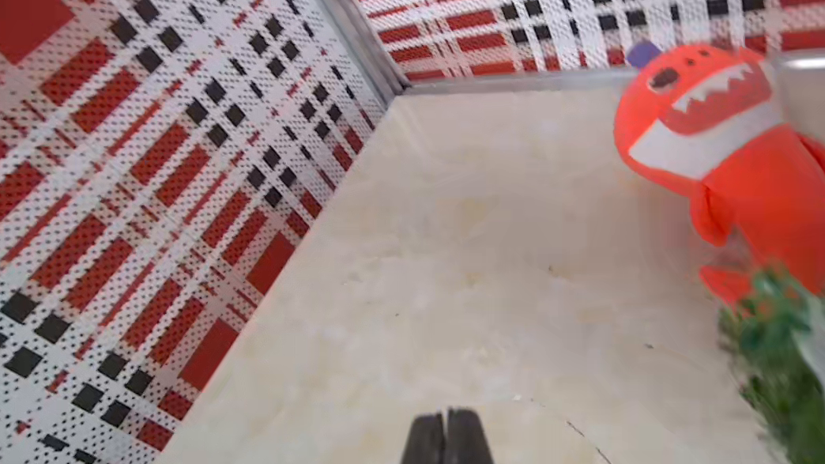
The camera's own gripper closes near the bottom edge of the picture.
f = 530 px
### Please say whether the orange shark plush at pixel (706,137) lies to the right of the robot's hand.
yes

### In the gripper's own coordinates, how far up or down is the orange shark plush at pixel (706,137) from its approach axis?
Move the gripper 6.5 cm down.

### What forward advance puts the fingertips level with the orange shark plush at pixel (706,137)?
I'd say 27.5 cm.

